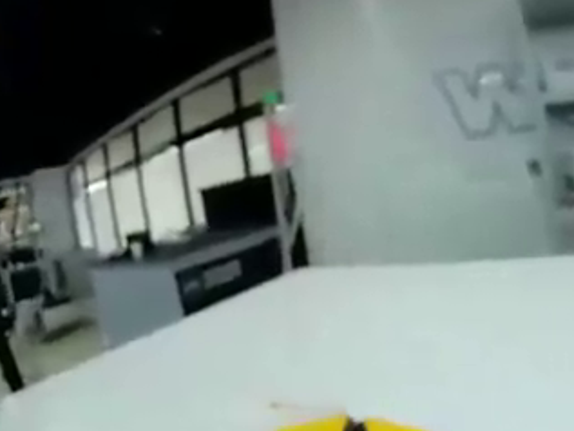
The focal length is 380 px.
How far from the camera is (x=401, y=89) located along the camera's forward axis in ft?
7.74

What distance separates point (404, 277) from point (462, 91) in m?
1.90

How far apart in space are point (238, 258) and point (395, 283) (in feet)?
5.89

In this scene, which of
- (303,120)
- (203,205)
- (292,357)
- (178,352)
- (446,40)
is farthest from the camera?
(203,205)

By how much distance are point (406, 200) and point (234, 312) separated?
5.698 feet

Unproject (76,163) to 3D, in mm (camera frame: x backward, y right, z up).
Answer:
(-5419, -3354, 854)

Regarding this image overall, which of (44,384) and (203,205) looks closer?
(44,384)

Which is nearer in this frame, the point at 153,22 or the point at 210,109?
the point at 153,22

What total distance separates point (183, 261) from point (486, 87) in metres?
2.12

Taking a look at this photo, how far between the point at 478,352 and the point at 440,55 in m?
2.35

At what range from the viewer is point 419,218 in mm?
2220

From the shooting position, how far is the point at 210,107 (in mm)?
4049

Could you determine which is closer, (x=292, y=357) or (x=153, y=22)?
(x=292, y=357)

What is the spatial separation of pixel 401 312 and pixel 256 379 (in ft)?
0.88

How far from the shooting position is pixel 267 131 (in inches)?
104.79

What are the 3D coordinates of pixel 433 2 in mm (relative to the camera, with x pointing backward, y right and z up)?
(-2195, 933, 1478)

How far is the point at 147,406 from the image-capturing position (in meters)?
0.40

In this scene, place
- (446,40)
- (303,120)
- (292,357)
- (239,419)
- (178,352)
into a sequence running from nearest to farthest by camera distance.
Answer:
(239,419) → (292,357) → (178,352) → (446,40) → (303,120)

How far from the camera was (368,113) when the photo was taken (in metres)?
2.40

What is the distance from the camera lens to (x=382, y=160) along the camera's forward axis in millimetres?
2381

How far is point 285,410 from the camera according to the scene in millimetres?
351

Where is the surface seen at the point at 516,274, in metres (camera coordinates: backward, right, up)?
(-0.635, 0.437, -0.109)

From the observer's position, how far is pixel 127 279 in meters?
2.30
